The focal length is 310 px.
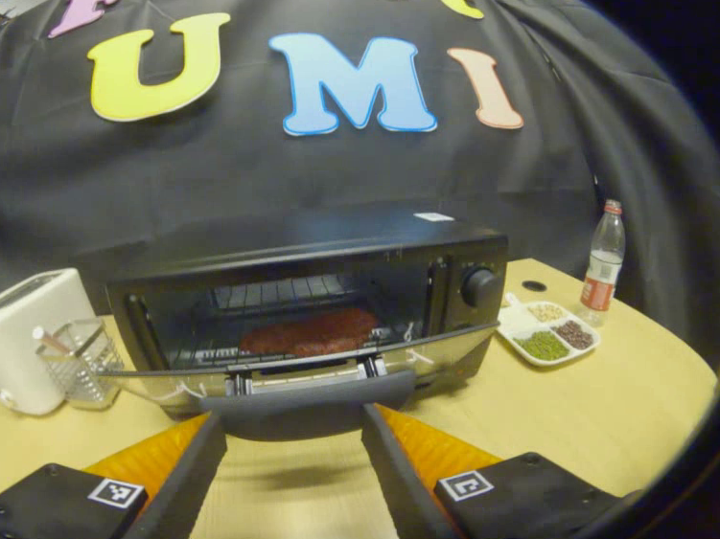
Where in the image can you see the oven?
[302,308]

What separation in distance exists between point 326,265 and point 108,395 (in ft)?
1.165

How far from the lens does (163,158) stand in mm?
491

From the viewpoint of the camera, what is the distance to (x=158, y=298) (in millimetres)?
248

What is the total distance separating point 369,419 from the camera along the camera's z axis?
13.5 centimetres

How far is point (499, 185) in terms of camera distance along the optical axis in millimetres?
737

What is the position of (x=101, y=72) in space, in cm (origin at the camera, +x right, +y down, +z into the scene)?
(-55.0, -55.0, 36.9)

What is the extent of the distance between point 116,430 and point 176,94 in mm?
705

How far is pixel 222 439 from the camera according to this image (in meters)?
0.125

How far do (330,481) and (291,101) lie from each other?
2.356 feet

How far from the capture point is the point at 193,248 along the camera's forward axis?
0.282 m

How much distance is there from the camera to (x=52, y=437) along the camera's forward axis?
17.3 cm

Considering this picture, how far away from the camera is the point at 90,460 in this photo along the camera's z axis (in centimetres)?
17.1

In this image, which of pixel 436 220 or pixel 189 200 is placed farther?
pixel 189 200

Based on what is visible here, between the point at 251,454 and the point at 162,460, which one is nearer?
the point at 162,460

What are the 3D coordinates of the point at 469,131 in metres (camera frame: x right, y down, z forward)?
(0.306, -0.395, 0.691)

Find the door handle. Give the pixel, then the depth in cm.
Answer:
[307, 401], 13.8 cm

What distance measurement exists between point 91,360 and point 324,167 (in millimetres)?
578

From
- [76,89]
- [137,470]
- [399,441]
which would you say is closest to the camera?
[137,470]
